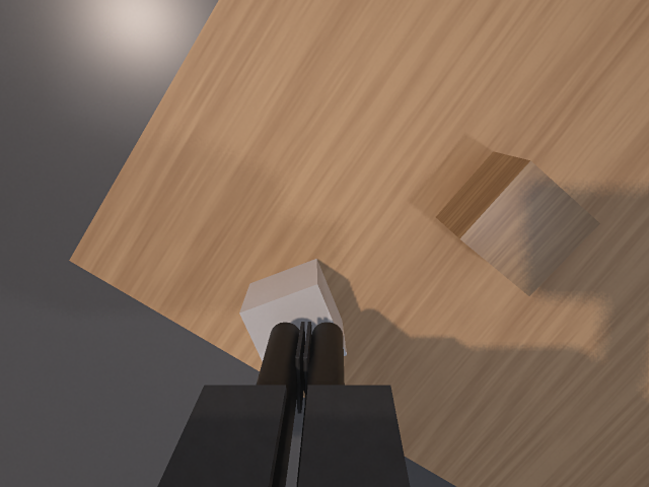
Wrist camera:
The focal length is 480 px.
What's the camera's distance to the block located at (x=288, y=302)? Seen from the camera, the block located at (x=288, y=302) lies at a depth of 16.3 centimeters.
Give an estimate of the distance between point (x=496, y=71) and the cube located at (x=517, y=219). The straight-line distance between point (x=496, y=71) and the cube located at (x=517, y=219) is 5.7 centimeters.
What's the z-distance of the cube located at (x=517, y=219) from the camera? The z-distance from the camera to the cube located at (x=517, y=219) is 15.3 centimeters.
I'm checking: point (x=48, y=244) further than 30 centimeters from the camera? no
